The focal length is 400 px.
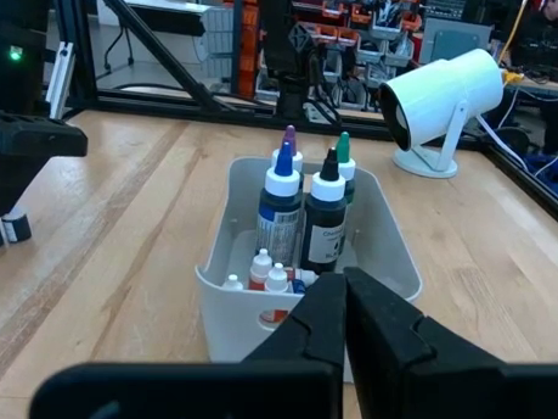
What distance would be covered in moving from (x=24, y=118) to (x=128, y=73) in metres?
3.577

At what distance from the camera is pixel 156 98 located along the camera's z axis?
745mm

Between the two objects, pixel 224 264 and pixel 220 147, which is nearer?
pixel 224 264

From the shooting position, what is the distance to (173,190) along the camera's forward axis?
484mm

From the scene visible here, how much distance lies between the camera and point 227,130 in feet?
2.227

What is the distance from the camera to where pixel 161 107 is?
71.0 cm

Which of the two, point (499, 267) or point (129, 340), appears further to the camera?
point (499, 267)

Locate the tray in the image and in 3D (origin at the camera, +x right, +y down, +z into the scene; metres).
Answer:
(242, 297), at (-0.020, 0.050, 0.224)

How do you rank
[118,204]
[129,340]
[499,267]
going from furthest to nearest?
1. [118,204]
2. [499,267]
3. [129,340]

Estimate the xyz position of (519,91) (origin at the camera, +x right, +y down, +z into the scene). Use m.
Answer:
(1.461, -0.713, 2.296)

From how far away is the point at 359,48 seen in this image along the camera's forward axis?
2.125 meters

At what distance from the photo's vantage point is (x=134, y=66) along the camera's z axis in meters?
3.625

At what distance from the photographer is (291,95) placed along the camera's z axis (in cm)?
69.6

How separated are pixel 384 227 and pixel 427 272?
3.73 inches

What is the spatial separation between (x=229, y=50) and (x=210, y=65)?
17.4 cm

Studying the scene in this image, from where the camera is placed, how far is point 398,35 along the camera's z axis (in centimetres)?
206.3

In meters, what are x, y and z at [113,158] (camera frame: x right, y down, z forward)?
(-0.222, -0.068, 0.547)

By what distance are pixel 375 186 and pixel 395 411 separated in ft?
1.016
